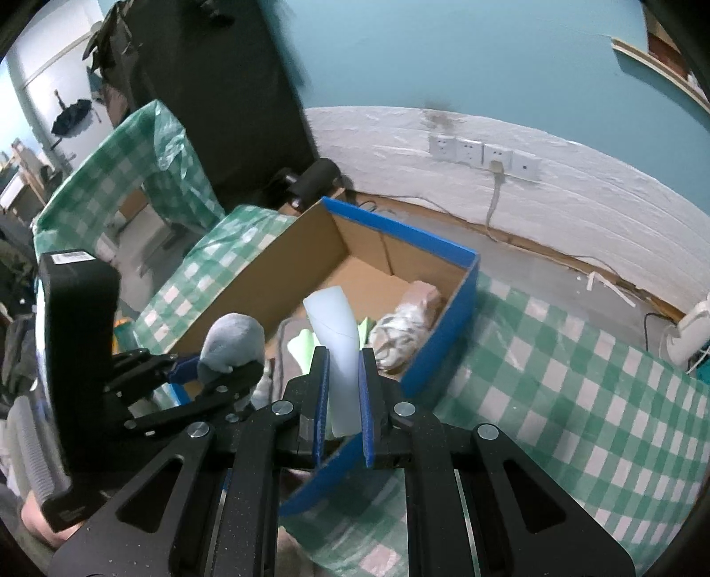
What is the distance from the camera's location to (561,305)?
63.6 centimetres

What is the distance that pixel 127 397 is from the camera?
0.122 metres

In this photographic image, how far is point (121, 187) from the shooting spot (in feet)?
1.444

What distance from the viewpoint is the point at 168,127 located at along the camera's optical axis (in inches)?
16.16

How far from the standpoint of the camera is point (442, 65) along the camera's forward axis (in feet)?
1.639

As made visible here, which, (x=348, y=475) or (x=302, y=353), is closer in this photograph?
(x=348, y=475)

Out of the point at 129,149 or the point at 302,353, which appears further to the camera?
the point at 129,149

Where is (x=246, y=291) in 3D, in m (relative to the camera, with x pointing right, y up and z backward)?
(-0.121, -0.005, -0.325)

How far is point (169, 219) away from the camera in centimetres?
70.7

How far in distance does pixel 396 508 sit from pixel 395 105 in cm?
91.6

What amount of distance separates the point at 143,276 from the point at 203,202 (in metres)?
1.064

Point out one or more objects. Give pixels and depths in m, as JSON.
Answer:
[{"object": "tabletop", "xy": [554, 377], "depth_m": 0.242}, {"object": "white foam roll", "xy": [335, 328], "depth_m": 0.126}]

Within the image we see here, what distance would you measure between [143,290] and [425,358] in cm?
149.8

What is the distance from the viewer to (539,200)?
2.056 feet

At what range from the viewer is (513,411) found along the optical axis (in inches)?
9.40

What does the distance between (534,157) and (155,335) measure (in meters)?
0.998

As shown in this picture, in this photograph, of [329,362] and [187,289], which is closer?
[329,362]

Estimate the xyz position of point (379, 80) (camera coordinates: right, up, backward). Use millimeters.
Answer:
(107, 615, -639)
